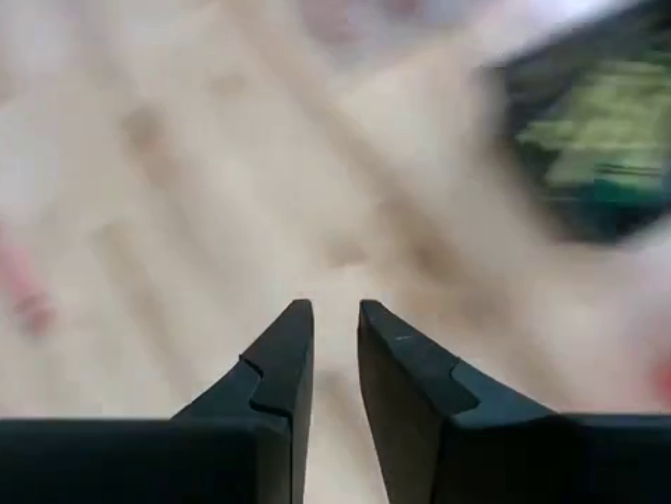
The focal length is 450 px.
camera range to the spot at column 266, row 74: 31 centimeters.
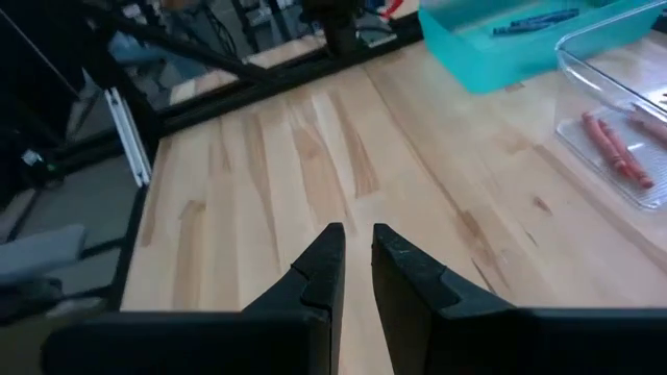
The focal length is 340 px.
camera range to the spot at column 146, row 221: 46 centimeters.
